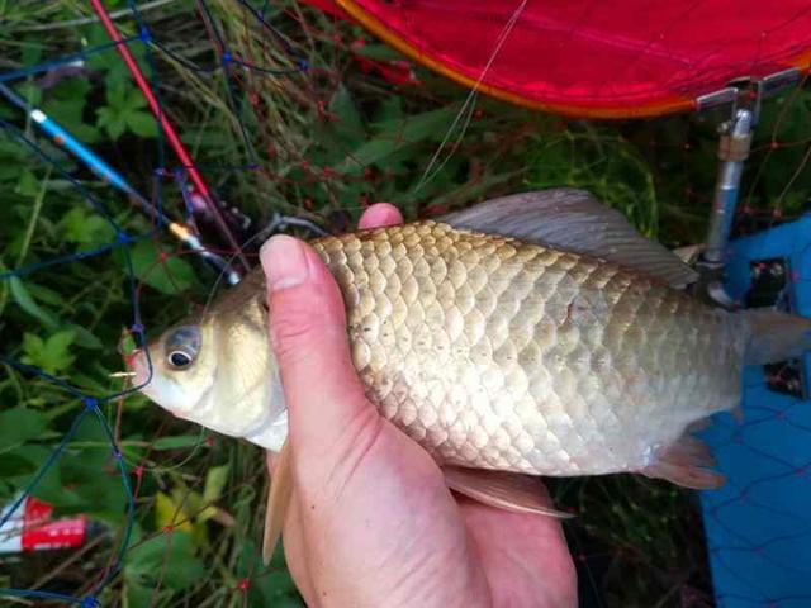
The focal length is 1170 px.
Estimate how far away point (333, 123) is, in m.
0.553
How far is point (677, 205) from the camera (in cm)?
58.5
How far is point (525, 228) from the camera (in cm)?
42.2
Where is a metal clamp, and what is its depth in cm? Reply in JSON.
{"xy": [731, 167], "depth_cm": 47.3}
